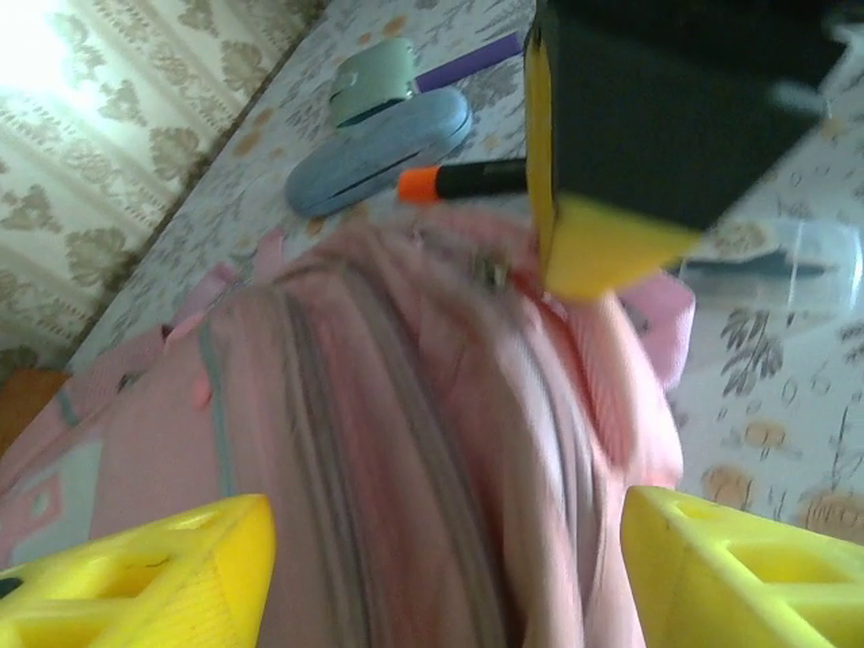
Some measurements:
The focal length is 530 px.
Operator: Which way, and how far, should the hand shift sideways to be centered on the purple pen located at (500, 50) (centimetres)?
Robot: 5 cm right
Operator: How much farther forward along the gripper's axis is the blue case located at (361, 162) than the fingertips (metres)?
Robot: about 0.33 m
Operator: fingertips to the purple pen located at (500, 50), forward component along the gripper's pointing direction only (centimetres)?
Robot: about 41 cm
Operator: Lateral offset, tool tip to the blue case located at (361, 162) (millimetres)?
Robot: 59 mm left
